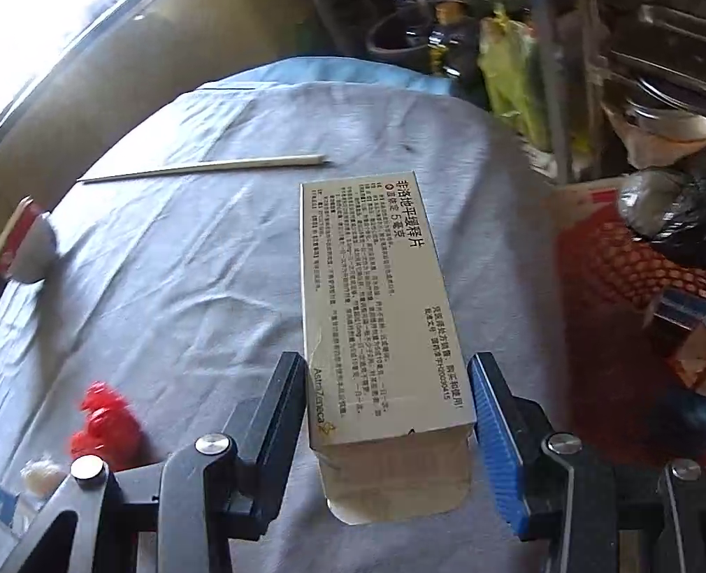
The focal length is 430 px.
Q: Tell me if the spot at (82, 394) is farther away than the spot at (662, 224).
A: yes
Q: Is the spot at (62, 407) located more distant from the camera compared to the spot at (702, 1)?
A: no
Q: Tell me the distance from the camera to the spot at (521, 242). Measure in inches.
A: 9.5 in
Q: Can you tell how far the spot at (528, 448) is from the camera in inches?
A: 3.0 in
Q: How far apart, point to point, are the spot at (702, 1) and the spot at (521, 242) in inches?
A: 32.1 in
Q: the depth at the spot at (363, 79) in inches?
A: 16.3 in
